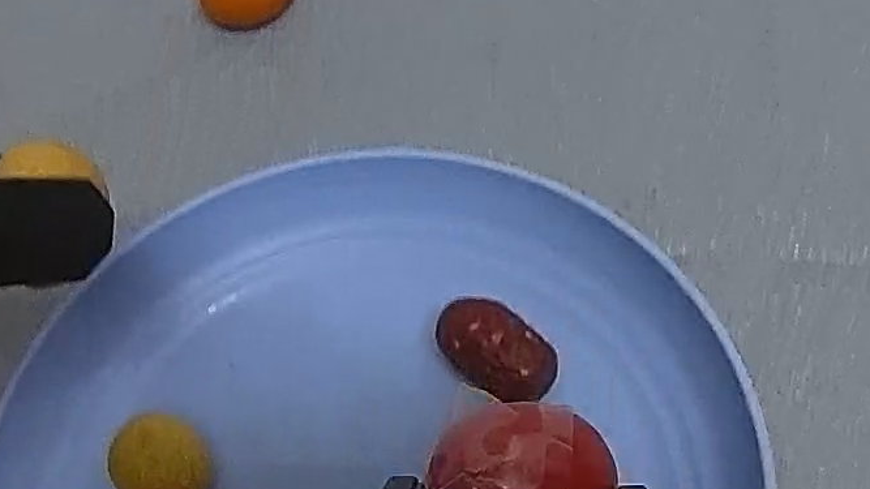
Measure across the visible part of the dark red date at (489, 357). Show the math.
Physical size ≈ 2.2 cm
Edge pixels: (467, 385), (522, 318)
Size in pixels = √((522 − 467)² + (385 − 318)²) = 87 px
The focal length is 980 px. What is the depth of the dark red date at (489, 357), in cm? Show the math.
Depth = focal length × physical size / size in pixels = 980 × 2.2 / 87 = 24.8 cm
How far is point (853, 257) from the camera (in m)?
0.268
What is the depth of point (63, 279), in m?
0.156
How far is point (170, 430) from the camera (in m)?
0.236
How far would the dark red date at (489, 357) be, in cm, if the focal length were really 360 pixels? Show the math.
Depth = focal length × physical size / size in pixels = 360 × 2.2 / 87 = 9.1 cm
